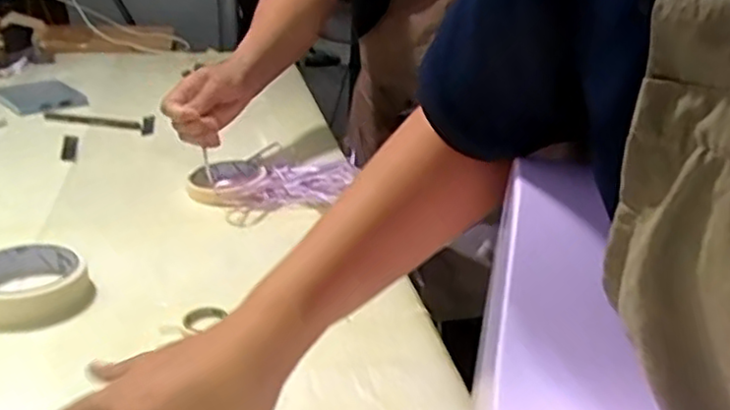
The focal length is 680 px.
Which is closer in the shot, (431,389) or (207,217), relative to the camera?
(431,389)

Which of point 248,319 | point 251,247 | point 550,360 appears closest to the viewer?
point 550,360

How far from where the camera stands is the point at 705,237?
0.587ft

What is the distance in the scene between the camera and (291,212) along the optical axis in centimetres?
72.4

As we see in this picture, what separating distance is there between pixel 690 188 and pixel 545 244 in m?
0.100

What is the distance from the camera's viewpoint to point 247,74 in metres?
0.797

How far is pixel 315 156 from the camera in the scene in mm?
882

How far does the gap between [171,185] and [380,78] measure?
0.384m

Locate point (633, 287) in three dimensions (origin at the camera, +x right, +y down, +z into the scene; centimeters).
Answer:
(8.2, 2.5, 20.5)

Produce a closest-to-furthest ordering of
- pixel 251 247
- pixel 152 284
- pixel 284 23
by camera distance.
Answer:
pixel 152 284 → pixel 251 247 → pixel 284 23

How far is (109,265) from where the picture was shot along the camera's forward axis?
612mm

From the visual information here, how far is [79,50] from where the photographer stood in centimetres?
131.9

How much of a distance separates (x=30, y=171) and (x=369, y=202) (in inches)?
22.69

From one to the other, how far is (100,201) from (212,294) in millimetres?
269

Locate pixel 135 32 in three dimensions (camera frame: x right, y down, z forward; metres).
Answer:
(-0.451, -0.338, 1.364)

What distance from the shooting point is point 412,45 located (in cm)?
96.7

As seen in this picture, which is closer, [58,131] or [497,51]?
[497,51]

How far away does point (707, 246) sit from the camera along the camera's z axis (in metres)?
0.178

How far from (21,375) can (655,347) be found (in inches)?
17.31

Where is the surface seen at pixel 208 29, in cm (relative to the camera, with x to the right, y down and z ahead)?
(-35.9, -40.1, 158.3)

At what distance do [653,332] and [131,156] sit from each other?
786 millimetres

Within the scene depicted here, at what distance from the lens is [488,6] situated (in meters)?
0.272

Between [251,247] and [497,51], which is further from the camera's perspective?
[251,247]
